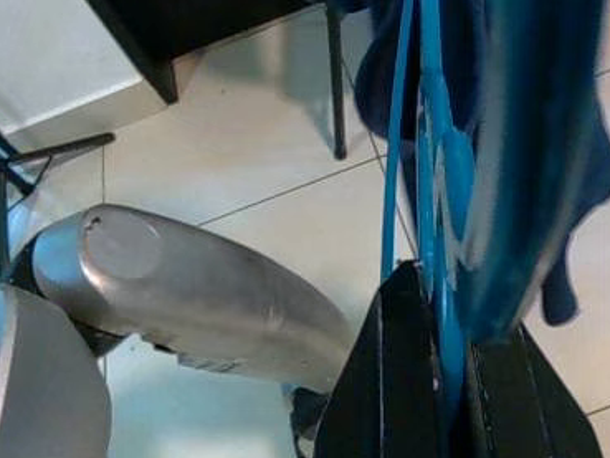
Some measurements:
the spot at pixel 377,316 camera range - 0.08 meters
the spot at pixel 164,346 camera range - 0.48 meters
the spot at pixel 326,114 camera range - 1.13 meters
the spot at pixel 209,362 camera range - 0.52 meters
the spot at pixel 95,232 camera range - 0.41 meters
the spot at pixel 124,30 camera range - 1.16 meters
